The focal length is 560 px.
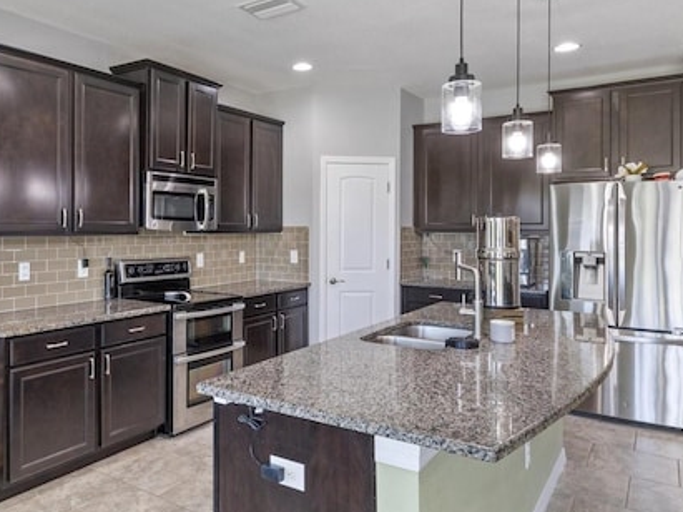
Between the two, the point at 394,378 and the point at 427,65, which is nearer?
the point at 394,378

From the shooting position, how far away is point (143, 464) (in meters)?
3.34

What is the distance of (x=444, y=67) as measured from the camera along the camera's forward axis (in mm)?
4645

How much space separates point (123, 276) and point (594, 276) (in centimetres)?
346

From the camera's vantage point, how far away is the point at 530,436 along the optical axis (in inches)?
57.4

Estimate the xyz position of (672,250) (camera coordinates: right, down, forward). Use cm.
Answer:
(228, -6, 427)

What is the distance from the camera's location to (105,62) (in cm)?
374

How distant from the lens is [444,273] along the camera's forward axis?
5858 mm

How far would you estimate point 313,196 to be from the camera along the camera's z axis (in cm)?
527

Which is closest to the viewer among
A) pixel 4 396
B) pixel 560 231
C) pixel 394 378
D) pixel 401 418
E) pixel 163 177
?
pixel 401 418

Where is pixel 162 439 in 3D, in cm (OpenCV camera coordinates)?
(-120, 121, 372)

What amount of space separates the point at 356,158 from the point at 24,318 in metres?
3.21

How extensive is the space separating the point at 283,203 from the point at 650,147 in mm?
3054

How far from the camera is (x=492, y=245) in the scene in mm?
2731

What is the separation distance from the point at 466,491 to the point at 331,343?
81 cm

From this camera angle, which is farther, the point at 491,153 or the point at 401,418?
the point at 491,153

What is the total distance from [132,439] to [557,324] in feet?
8.44

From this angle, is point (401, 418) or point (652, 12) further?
point (652, 12)

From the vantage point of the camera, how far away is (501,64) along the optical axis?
461 centimetres

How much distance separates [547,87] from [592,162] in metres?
0.86

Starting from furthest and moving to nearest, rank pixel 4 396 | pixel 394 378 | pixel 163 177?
pixel 163 177, pixel 4 396, pixel 394 378

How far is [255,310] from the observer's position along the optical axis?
4549mm

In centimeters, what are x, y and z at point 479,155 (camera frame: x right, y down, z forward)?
(126, -95, 538)
